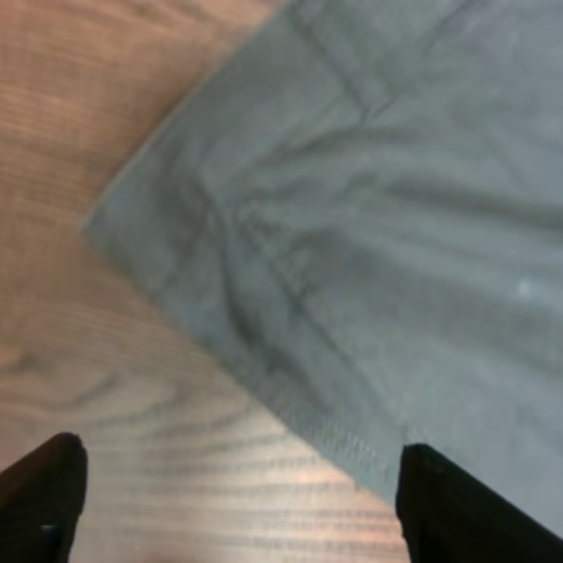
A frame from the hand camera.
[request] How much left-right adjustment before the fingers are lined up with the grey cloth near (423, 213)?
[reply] 7.3 cm right
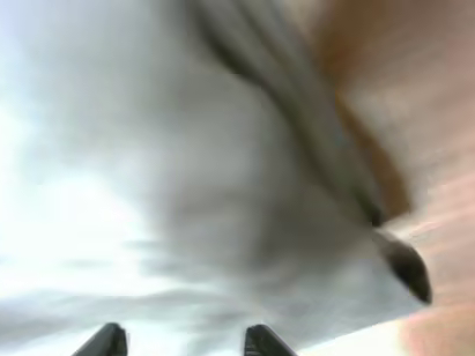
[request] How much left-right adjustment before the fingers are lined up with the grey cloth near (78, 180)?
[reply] 3.7 cm left
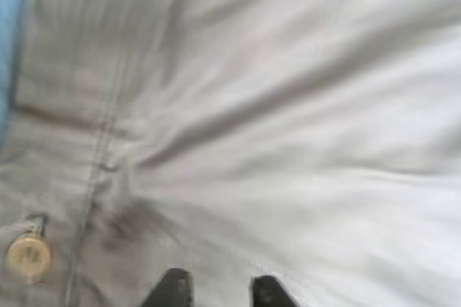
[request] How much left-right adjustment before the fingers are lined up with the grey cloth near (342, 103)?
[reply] 4.8 cm right
